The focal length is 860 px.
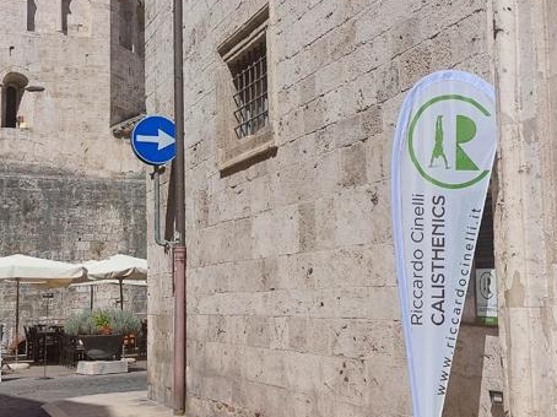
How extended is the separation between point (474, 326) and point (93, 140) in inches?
880

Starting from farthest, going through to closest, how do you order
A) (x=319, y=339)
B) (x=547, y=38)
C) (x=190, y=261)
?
(x=190, y=261) → (x=319, y=339) → (x=547, y=38)

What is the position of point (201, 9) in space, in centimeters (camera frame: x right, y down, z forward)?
(-88, -230, 1003)

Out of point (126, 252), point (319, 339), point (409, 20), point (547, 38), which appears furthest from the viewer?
point (126, 252)

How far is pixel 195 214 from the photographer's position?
394 inches

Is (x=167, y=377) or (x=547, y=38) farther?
(x=167, y=377)

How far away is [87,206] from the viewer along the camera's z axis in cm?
2527

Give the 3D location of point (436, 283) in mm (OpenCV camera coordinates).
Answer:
(765, 366, 4151)

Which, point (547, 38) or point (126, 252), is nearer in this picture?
point (547, 38)

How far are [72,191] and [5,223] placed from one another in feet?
6.99

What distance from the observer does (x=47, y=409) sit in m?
11.4

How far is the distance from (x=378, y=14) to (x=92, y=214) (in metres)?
20.3

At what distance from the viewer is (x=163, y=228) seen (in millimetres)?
11170

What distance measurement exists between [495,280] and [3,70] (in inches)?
918

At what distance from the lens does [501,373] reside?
14.9 feet

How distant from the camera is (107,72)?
2686 cm

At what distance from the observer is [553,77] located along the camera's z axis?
4171 millimetres

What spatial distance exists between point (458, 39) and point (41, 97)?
2255 centimetres

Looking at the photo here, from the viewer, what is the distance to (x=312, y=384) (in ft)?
22.4

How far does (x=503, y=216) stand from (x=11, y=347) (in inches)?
795

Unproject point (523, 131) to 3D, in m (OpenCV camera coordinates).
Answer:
(1.22, -0.38, 4.26)

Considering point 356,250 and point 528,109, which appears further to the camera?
point 356,250

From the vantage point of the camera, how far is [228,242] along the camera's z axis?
29.1ft
